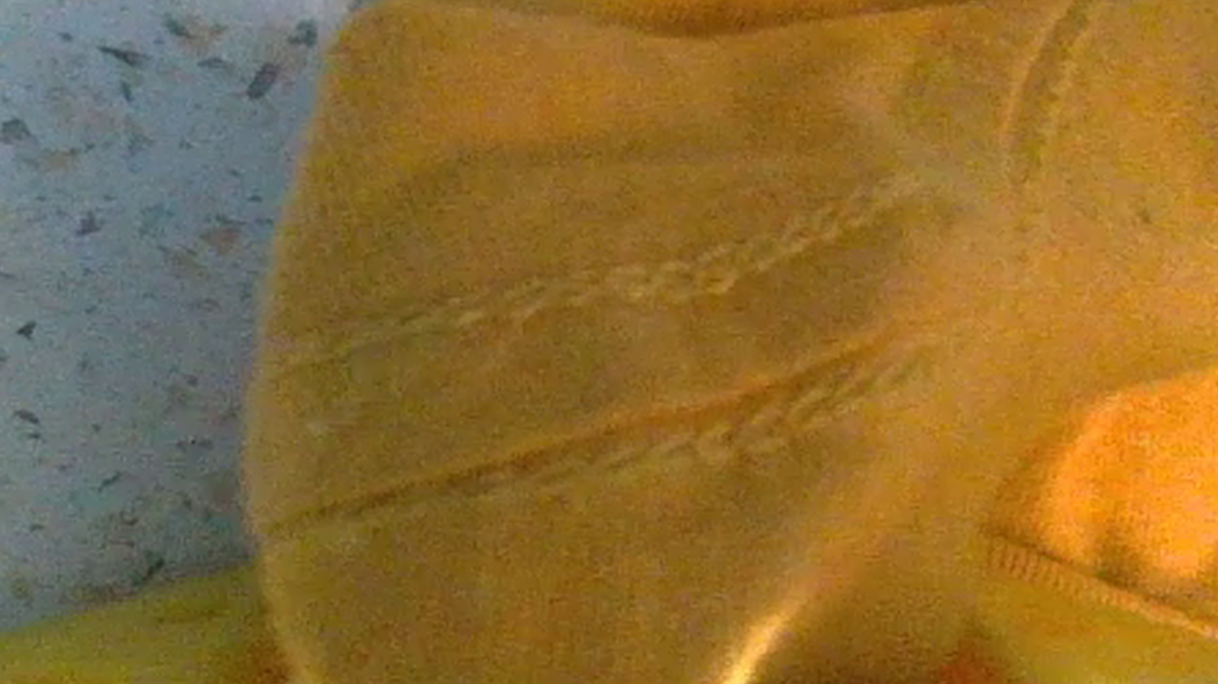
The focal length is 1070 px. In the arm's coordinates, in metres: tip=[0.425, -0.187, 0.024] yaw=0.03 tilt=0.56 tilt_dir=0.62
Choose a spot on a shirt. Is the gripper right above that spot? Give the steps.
Shirt: at (685, 255)
Going straight down, the gripper lands at: (616, 617)
Offset right in the image ≈ -0.005 m, after correcting for the viewing angle (in raw pixels, the point is right of the landing spot)
Offset up in the image ≈ 0.036 m
Image right, in the arm's axes = (cos(yaw), sin(yaw)) = (cos(0.03), sin(0.03)) = (1.000, 0.030)
Image up, in the arm's axes = (-sin(yaw), cos(yaw)) = (-0.030, 1.000)
Move = offset right × image right + offset up × image up = -0.005 × (1.000, 0.030) + 0.036 × (-0.030, 1.000) = (-0.006, 0.036) m
Goal = tip + move = (0.425, -0.187) + (-0.006, 0.036) = (0.419, -0.151) m
Length of the move = √((-0.006)² + 0.036²) = 0.036 m
Lined up (within 0.02 m)? 0.036 ≥ 0.02, so no
